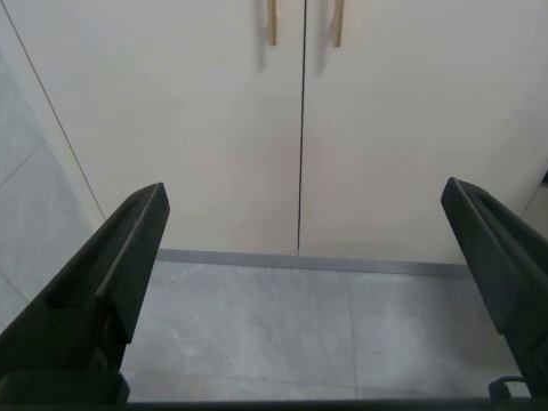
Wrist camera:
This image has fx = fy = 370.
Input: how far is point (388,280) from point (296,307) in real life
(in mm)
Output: around 239 mm
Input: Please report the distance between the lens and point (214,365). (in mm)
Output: around 773 mm
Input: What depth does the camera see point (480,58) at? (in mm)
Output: around 492 mm
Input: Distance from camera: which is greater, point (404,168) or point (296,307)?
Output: point (296,307)
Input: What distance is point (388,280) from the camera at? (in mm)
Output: around 897 mm
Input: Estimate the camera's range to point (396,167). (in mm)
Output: around 632 mm
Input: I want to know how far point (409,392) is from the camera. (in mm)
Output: around 722 mm
